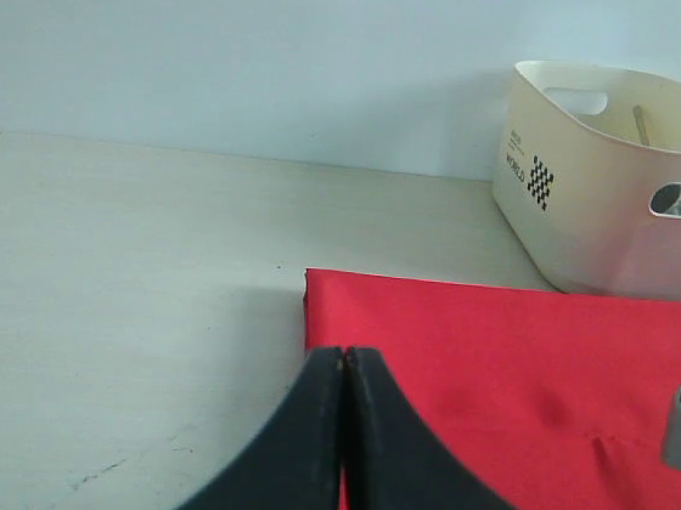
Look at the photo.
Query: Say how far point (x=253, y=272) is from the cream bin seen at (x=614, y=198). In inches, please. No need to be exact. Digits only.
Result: 11
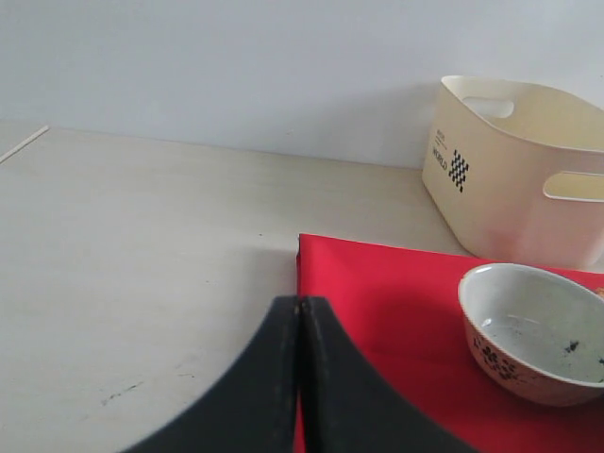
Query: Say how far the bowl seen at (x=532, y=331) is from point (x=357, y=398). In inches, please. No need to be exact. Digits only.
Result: 13
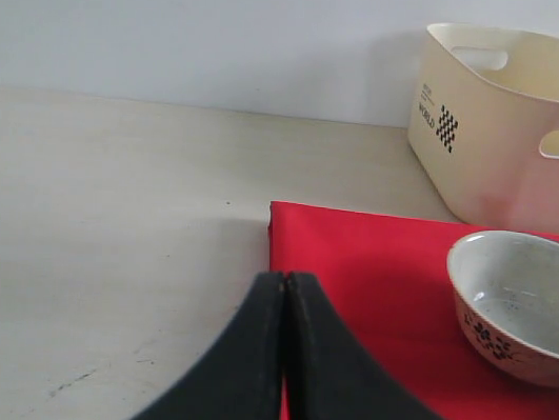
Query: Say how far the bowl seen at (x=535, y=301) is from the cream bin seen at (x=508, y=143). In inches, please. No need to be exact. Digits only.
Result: 5
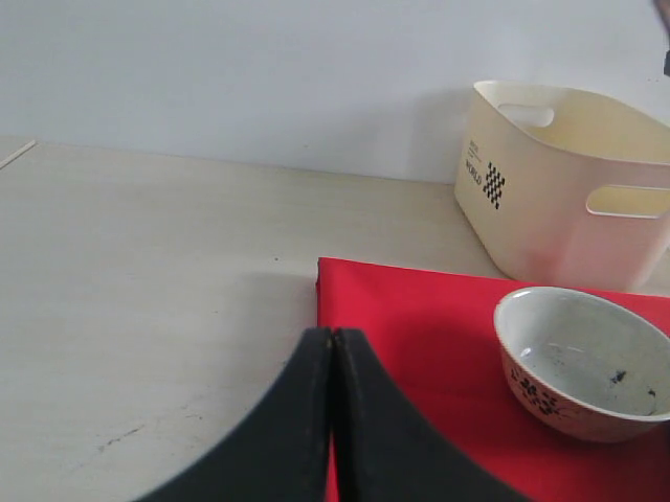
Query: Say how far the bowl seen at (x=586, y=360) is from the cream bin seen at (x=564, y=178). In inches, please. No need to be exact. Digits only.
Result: 6
